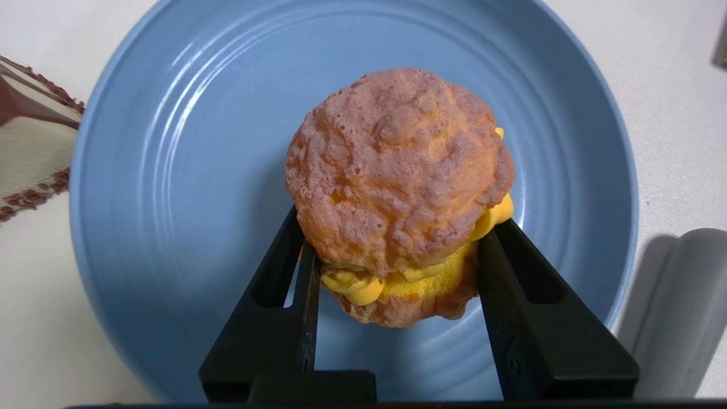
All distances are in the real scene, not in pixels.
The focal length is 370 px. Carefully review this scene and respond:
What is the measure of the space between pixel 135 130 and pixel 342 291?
100mm

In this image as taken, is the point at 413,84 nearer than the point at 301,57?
Yes

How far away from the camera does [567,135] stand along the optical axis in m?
0.15

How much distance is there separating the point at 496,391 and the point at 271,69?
153mm

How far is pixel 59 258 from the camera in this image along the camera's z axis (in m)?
0.14

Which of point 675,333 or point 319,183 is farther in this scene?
point 675,333

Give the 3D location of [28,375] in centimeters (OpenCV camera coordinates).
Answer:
(-12.4, 6.3, 13.5)

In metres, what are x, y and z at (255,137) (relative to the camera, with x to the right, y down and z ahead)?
(-0.045, -0.029, 0.153)

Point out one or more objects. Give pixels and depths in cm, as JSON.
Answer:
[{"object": "light blue plate", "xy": [170, 170], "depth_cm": 14.3}, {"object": "golden-brown bun", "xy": [398, 175], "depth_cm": 9.1}]

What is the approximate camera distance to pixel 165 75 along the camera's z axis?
14.5 cm

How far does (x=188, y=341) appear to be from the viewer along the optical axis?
12.7 cm

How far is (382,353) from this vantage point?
5.42 inches

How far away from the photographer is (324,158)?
100mm

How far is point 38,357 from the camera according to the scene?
13.7cm

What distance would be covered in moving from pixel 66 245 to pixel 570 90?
21.5 centimetres

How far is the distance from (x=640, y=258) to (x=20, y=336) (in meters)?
0.25

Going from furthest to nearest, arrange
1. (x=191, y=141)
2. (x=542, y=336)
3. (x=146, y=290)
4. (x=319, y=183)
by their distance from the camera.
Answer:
(x=191, y=141) > (x=146, y=290) > (x=319, y=183) > (x=542, y=336)

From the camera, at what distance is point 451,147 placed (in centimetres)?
9.5
